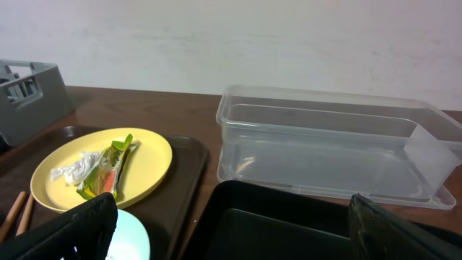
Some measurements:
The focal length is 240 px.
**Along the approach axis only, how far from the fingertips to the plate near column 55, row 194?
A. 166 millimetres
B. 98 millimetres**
A

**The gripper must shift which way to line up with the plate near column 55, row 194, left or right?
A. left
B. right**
A

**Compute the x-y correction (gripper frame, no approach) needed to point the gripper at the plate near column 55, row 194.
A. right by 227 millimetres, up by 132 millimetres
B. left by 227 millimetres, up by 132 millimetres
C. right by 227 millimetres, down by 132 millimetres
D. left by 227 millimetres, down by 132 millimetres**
D

